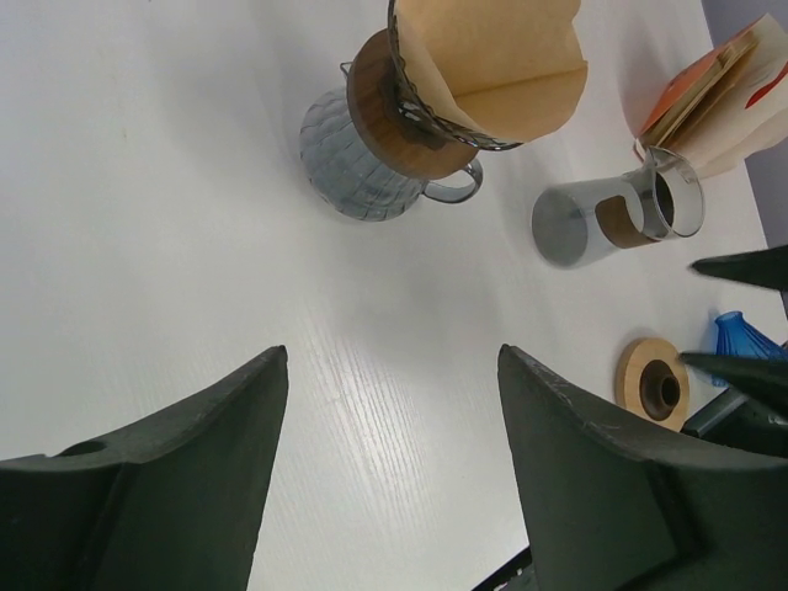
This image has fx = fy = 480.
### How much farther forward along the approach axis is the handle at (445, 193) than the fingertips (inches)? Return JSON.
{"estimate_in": 9.6}

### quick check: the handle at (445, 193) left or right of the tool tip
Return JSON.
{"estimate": "right"}

